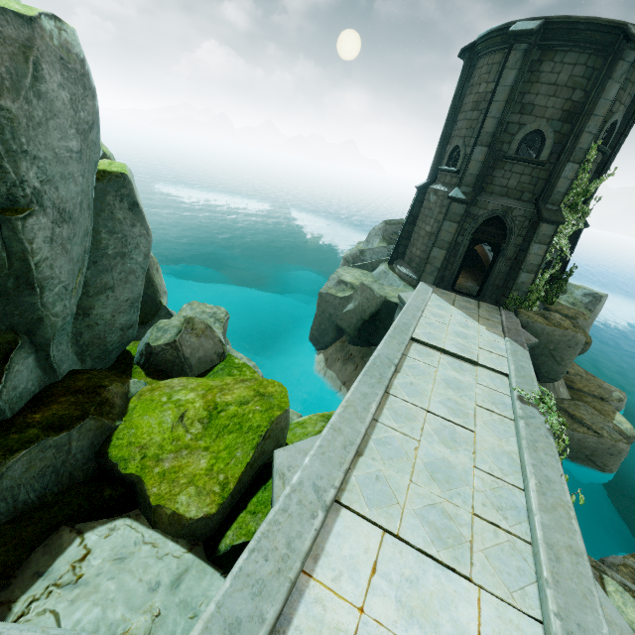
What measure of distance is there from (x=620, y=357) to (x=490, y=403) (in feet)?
164

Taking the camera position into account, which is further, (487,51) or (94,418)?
(487,51)

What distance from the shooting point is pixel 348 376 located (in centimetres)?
1488

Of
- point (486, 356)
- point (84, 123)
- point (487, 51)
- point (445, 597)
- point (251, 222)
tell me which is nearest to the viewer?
point (445, 597)

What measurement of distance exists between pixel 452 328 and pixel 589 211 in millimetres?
8669

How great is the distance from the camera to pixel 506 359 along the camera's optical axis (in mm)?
9648

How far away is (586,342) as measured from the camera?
13.7 metres

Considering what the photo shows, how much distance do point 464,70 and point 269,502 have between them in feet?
58.3

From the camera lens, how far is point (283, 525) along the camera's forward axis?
4.12 metres

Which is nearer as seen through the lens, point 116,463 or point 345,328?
point 116,463

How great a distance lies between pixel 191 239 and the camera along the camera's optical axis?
6369 cm

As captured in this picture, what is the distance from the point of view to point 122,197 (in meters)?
6.16

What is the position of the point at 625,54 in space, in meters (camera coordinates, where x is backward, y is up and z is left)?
(-10.27, 8.52, -9.97)

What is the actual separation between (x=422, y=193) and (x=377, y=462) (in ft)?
47.1

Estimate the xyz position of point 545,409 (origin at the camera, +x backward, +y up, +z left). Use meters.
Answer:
(-7.38, -2.13, -5.29)

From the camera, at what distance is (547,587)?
4.07 meters

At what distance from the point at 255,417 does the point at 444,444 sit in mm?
3729

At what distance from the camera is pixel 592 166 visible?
41.5 ft

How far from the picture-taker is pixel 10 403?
4.57m

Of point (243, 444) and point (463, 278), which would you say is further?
point (463, 278)

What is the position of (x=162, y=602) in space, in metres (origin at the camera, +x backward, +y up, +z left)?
(-3.82, -3.43, 1.87)

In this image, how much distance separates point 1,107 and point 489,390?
10090 mm

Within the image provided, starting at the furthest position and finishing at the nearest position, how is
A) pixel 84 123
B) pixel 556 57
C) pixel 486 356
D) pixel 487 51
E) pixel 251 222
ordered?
pixel 251 222 > pixel 487 51 > pixel 556 57 > pixel 486 356 > pixel 84 123
